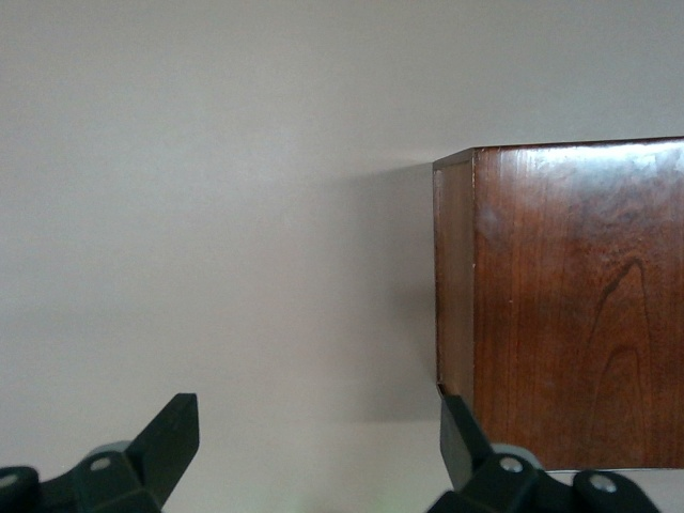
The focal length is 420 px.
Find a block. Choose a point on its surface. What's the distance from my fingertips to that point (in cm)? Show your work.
Where the fingertips would meet: pixel (319, 417), depth ~ 16.4 cm
Block: pixel (559, 237), depth ~ 39.9 cm
Forward = object depth - fingertip depth = 39.9 - 16.4 = 23.5 cm
Right of the fingertips ~ 21.8 cm
Down from the fingertips ~ -8.5 cm
Total distance = sqrt(forward**2 + right**2 + down**2) = sqrt(23.5**2 + 21.8**2 + (-8.5)**2) = 33.2 cm
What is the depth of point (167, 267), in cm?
63.2
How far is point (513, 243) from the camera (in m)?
0.401
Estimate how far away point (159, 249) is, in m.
0.628
